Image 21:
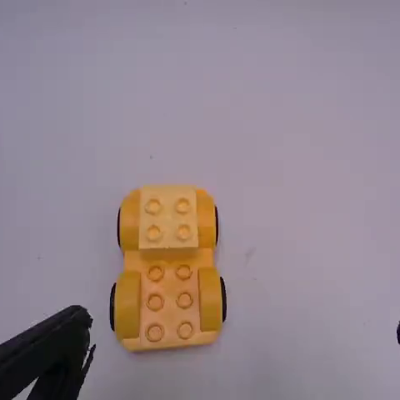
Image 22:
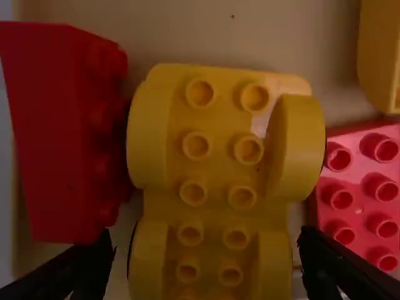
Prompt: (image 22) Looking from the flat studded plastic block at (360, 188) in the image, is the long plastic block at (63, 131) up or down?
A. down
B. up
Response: B. up

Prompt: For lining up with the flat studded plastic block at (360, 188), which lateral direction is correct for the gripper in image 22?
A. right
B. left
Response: A. right

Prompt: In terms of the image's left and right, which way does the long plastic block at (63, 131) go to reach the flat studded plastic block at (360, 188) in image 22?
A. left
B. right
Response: B. right

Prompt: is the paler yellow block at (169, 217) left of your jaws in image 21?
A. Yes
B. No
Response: A. Yes

